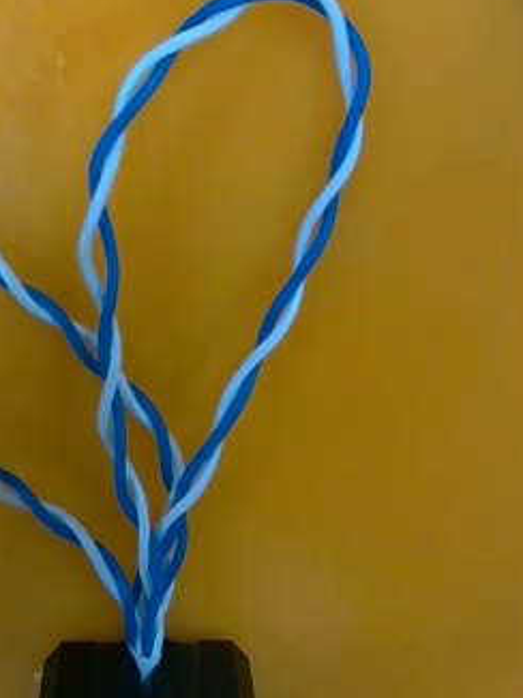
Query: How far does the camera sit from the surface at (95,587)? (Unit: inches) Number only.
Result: 3.8
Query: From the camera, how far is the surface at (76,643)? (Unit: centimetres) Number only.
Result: 10.1
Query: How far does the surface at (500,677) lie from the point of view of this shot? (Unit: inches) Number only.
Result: 4.3
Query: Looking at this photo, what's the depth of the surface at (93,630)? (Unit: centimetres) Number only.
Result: 10.0
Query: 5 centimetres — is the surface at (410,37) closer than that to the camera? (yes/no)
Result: No.
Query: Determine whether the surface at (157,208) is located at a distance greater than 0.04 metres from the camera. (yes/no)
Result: Yes.
